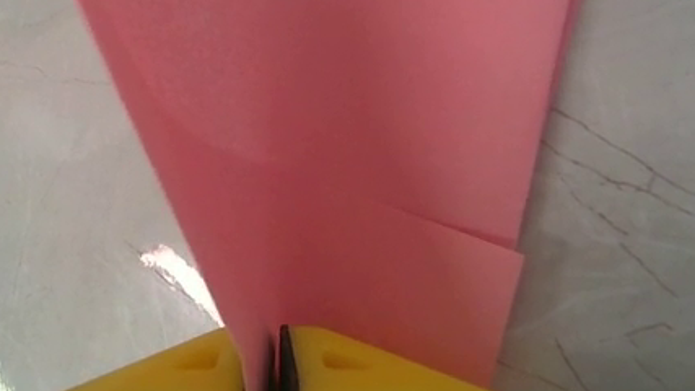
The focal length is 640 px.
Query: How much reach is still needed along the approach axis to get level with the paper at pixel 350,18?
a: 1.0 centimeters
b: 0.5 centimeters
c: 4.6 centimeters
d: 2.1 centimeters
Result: d
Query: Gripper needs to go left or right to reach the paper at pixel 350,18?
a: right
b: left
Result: a
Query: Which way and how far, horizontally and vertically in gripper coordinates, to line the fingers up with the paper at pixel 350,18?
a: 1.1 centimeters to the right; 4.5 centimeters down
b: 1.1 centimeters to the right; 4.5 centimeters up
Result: b
